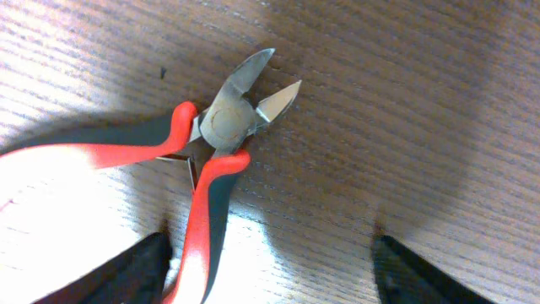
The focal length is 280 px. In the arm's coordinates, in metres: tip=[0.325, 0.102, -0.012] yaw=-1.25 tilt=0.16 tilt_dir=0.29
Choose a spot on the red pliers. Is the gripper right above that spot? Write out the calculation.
Red pliers: pixel (107, 147)
Spot straight below the gripper: (269, 243)
Gap right in the picture ~ -0.045 m
Gap up in the picture ~ 0.038 m
Picture right, in the arm's axes = (cos(yaw), sin(yaw)) = (cos(-1.25), sin(-1.25)) = (0.315, -0.949)
Picture up, in the arm's axes = (-sin(yaw), cos(yaw)) = (0.949, 0.315)
Move = gap right * picture right + gap up * picture up = -0.045 * (0.315, -0.949) + 0.038 * (0.949, 0.315) = (0.022, 0.055) m
Target = tip + move = (0.325, 0.102) + (0.022, 0.055) = (0.347, 0.157) m
Length of the move = sqrt(0.022**2 + 0.055**2) = 0.059 m
Lined up (within 0.02 m)? 0.059 >= 0.02, so no
